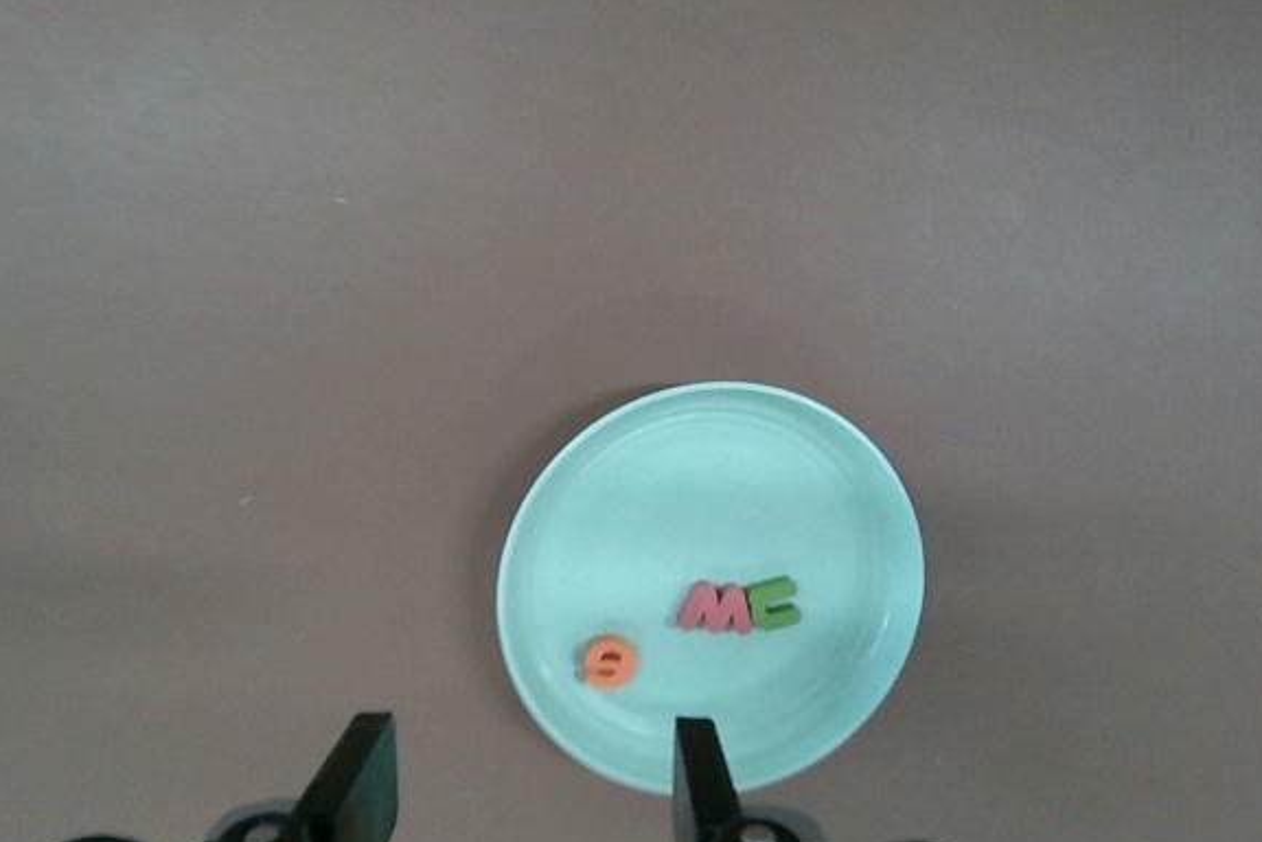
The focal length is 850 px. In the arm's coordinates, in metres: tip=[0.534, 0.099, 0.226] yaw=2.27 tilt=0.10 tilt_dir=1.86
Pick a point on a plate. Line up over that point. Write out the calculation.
Plate: at (719, 474)
Going straight down, the gripper lands at: (519, 515)
Offset right in the image ≈ 0.093 m
Offset up in the image ≈ 0.012 m
Image right, in the arm's axes = (cos(yaw), sin(yaw)) = (cos(2.27), sin(2.27)) = (-0.644, 0.765)
Image up, in the arm's axes = (-sin(yaw), cos(yaw)) = (-0.765, -0.644)
Move = offset right × image right + offset up × image up = 0.093 × (-0.644, 0.765) + 0.012 × (-0.765, -0.644) = (-0.069, 0.063) m
Goal = tip + move = (0.534, 0.099) + (-0.069, 0.063) = (0.465, 0.162) m
Length of the move = √((-0.069)² + 0.063²) = 0.093 m
Lined up before moving (within 0.02 m)? 0.093 ≥ 0.02, so no
